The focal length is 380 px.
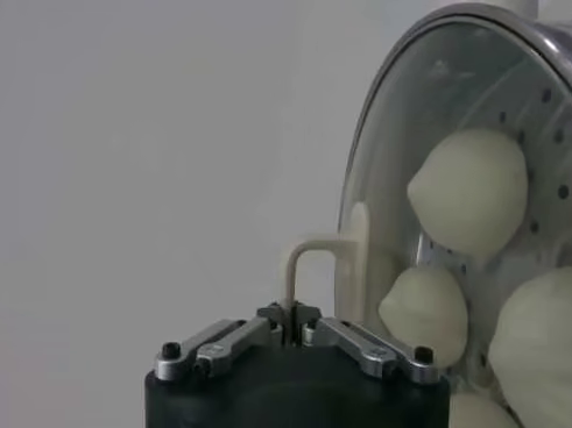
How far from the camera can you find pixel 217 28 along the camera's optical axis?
1.589 ft

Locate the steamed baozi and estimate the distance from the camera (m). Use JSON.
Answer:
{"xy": [470, 190], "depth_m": 0.240}

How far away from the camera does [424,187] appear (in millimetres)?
264

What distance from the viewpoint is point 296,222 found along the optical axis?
0.510m

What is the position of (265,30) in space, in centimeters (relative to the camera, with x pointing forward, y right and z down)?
(49.1, -2.7, -23.5)

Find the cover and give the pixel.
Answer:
(410, 140)

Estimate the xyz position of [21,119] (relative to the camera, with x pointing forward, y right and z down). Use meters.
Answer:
(0.465, -0.332, -0.119)

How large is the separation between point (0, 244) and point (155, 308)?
212 mm

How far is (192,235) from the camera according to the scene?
501mm

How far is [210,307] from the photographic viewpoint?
1.660ft

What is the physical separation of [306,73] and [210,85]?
0.125 metres

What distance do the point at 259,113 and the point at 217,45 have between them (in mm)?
101

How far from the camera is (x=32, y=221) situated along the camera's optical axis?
1.561 ft

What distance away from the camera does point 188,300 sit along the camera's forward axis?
50.6cm

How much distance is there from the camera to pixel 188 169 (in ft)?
1.602

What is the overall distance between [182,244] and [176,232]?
19 millimetres
